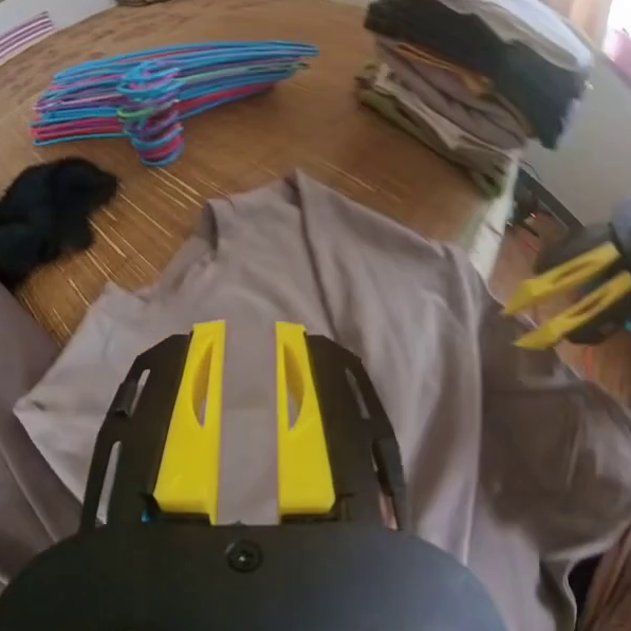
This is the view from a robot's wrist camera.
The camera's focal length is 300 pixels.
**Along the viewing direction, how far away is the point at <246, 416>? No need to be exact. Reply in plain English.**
Looks like 26 centimeters.

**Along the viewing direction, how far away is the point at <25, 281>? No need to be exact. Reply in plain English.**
Looks like 28 centimeters.

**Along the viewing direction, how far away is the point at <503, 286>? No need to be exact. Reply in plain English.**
Looks like 43 centimeters.

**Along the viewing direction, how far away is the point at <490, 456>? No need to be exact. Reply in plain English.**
Looks like 30 centimeters.

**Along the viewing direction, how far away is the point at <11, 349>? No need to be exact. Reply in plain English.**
Looks like 21 centimeters.

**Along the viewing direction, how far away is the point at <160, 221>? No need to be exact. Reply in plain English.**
Looks like 35 centimeters.

